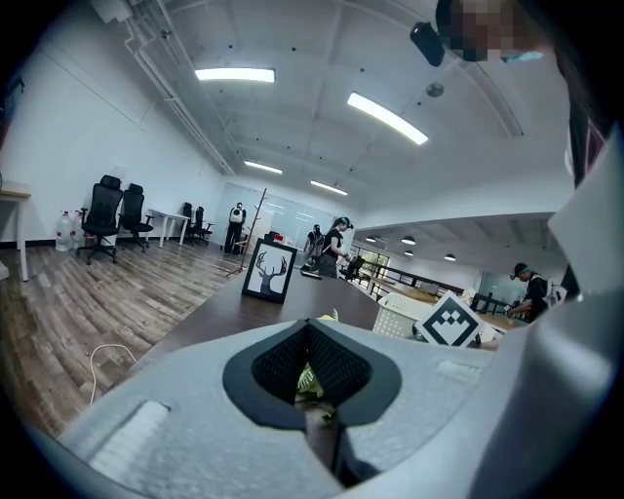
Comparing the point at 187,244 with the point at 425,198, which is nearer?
the point at 425,198

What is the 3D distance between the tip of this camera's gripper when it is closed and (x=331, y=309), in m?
0.502

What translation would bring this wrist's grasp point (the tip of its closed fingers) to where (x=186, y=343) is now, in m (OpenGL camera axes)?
(-0.222, -0.116, -0.077)

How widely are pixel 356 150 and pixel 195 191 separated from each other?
4.737 meters

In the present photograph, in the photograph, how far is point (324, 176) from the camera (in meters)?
5.070

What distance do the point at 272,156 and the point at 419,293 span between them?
5.494 m

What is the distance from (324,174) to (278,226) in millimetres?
2480

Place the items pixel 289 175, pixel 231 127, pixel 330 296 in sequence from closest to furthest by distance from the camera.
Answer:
pixel 330 296
pixel 231 127
pixel 289 175

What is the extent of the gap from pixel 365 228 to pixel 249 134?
4818 mm

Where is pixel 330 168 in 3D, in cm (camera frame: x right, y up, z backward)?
(71.2, 262.0, -450.8)

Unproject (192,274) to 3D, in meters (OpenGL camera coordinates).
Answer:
(-1.911, -0.448, -2.055)

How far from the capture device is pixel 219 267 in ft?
9.337

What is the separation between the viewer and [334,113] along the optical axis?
8.041ft

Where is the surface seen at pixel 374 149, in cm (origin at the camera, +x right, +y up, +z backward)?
(163.5, 241.2, -307.0)

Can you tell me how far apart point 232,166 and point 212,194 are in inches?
50.40

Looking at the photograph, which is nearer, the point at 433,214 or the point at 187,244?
the point at 433,214

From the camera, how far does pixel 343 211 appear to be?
17.408ft

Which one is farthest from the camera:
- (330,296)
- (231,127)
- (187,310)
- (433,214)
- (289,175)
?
(289,175)

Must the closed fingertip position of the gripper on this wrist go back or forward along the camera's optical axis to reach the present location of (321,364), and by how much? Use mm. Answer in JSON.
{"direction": "back", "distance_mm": 32}

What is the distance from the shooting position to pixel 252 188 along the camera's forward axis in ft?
16.415

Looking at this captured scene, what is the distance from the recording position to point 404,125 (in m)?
1.378

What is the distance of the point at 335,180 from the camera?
5104 mm

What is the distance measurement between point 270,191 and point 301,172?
53.55 inches

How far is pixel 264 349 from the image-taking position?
0.063 m

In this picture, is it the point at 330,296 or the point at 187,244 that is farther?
the point at 187,244

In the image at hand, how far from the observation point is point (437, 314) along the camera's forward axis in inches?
5.33

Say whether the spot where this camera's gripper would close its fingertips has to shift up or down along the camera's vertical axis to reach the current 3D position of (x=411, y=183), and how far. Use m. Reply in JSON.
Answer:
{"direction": "up", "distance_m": 1.661}
